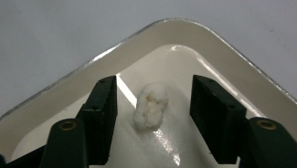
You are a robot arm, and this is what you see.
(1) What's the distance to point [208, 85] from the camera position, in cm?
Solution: 8.3 cm.
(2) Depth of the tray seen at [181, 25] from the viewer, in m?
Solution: 0.127 m.
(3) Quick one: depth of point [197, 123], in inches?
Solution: 3.7 in.
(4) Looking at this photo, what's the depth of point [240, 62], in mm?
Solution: 115 mm.
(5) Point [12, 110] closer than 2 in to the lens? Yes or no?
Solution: No.
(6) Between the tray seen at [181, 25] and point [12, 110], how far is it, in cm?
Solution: 10.9 cm.
